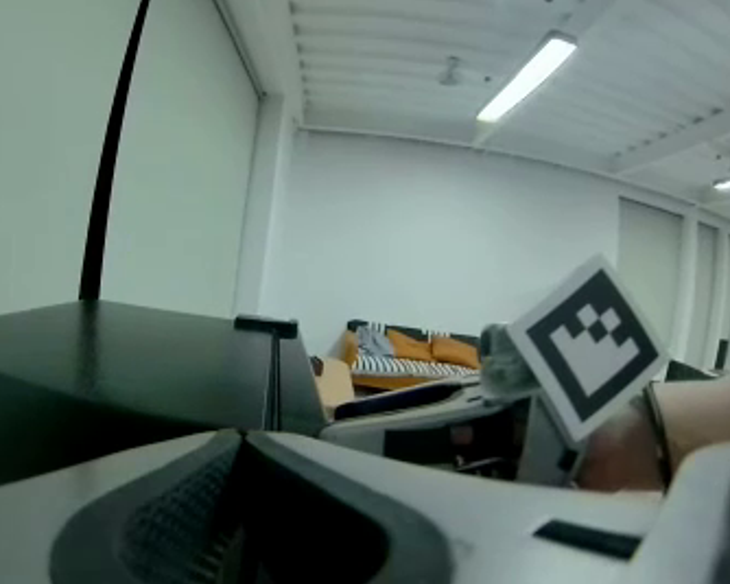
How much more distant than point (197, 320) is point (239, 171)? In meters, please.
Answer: 1.74
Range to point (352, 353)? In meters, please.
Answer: 3.35
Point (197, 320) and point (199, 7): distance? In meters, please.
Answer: 1.67
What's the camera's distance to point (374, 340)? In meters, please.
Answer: 3.61
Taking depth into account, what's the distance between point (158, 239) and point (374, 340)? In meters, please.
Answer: 2.70
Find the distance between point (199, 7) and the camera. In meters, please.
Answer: 1.15
